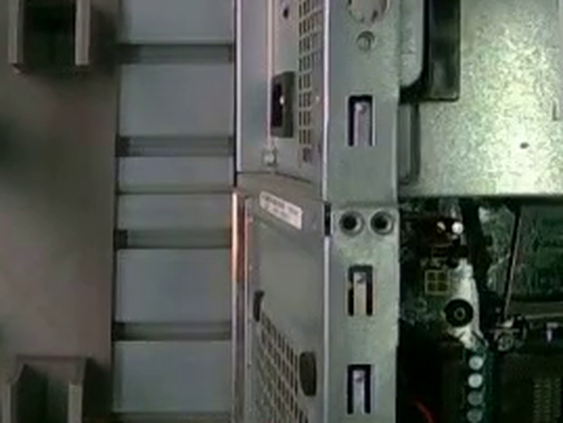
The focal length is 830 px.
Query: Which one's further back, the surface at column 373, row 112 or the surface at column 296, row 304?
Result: surface at column 296, row 304
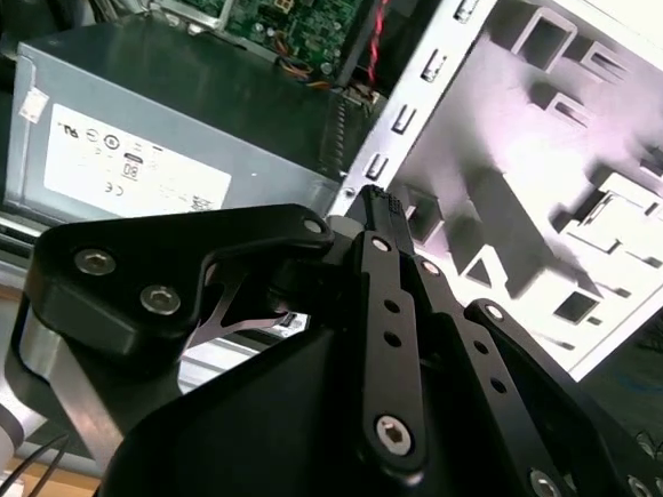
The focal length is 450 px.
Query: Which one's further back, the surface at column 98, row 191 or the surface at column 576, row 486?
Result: surface at column 98, row 191
